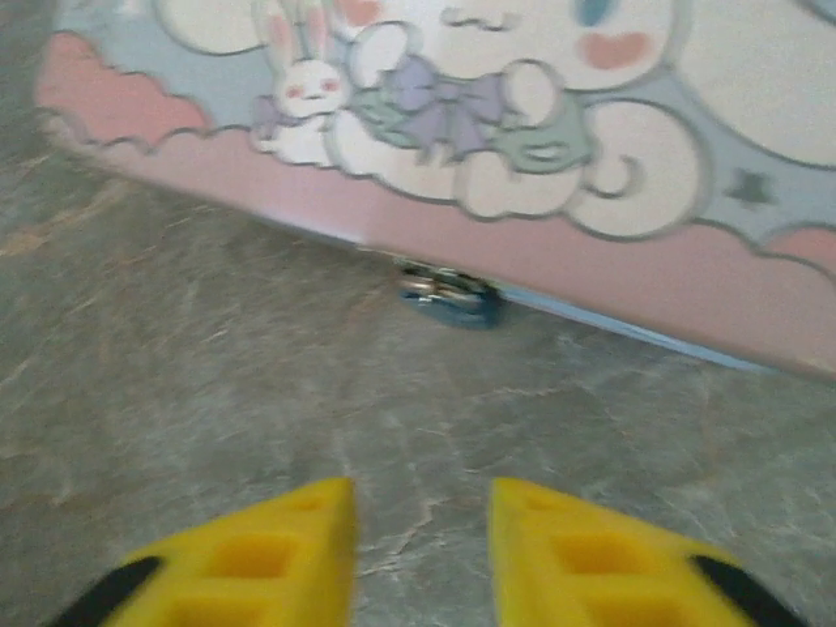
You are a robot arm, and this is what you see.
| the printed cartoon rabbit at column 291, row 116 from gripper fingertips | 0.073 metres |
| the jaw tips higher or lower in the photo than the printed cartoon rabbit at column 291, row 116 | lower |
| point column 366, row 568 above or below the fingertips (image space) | below |
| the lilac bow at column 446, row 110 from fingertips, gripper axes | 0.003 metres right, 0.065 metres up and 0.019 metres forward |
